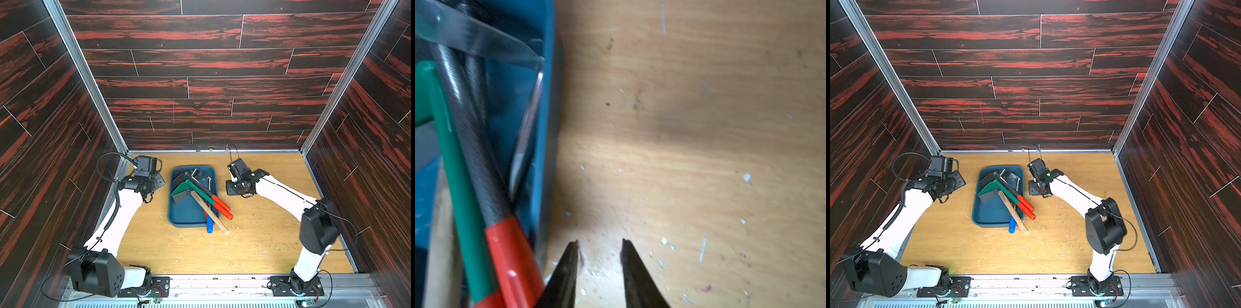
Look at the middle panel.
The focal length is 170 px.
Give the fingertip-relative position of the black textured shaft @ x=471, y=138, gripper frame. Left 9.9 cm, up 3.7 cm, forward 6.3 cm
